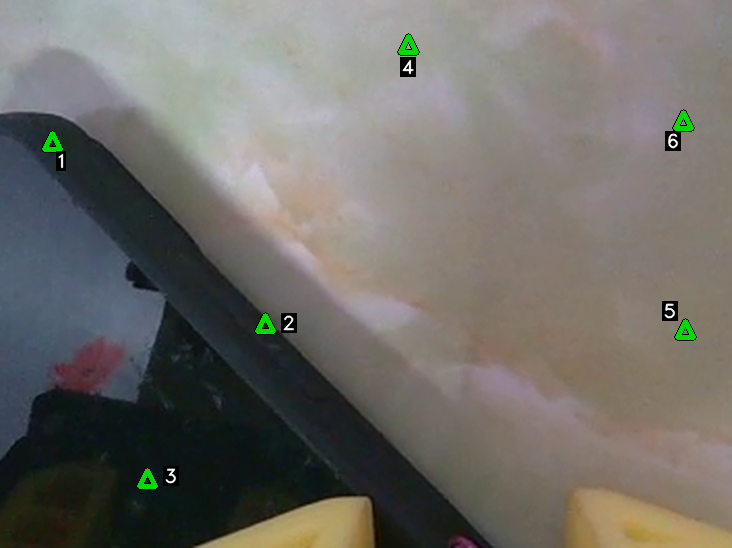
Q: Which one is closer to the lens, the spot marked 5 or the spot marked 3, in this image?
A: spot marked 5
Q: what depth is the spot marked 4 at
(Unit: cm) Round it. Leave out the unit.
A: 9
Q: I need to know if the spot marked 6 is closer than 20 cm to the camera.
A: Yes.
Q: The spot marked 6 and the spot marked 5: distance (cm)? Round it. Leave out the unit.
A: 2
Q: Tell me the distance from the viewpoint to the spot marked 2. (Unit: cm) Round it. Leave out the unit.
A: 11
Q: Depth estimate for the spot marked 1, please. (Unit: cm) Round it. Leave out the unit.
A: 12
